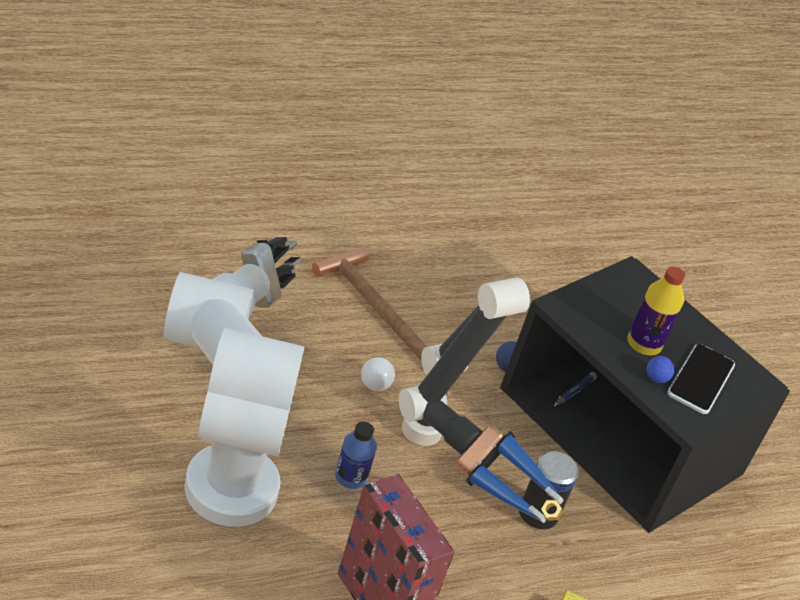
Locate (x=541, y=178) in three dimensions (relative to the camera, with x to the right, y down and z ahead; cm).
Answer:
(29.5, -25.3, 299.7)

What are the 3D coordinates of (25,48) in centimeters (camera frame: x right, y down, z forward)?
(-76.9, -51.6, 295.4)

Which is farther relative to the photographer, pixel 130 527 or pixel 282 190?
pixel 282 190

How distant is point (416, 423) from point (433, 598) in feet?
1.312

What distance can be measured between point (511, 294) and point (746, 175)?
1.278 metres

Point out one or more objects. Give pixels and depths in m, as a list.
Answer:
- can [559, 478]: 2.213 m
- ball [660, 369]: 2.259 m

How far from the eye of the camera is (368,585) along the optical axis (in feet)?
6.779

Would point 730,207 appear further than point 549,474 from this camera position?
Yes

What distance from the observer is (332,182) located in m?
2.839

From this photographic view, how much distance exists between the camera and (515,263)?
9.096 ft

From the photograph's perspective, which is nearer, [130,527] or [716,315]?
[130,527]

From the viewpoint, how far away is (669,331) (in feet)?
7.585

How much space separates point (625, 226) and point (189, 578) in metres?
1.271

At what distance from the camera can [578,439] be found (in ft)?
7.992

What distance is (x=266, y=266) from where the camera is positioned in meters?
2.375

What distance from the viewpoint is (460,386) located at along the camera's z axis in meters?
2.492

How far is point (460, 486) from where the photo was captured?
2.323 m

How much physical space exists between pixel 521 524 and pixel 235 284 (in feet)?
1.948
